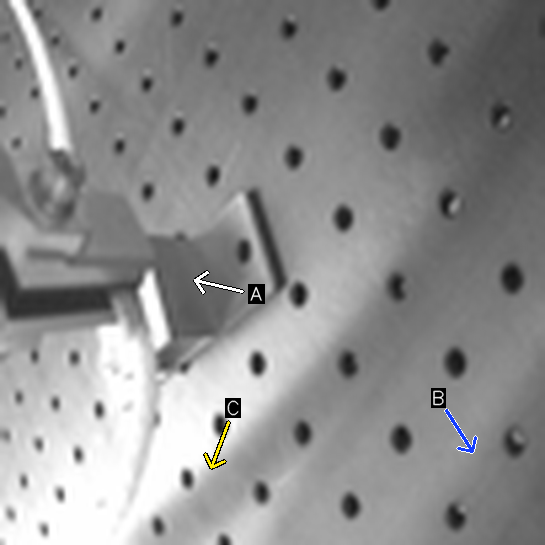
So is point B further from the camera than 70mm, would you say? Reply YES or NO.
YES

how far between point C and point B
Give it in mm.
Roughly 97mm.

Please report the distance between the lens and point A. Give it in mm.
Roughly 199mm.

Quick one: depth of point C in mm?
It's about 205mm away.

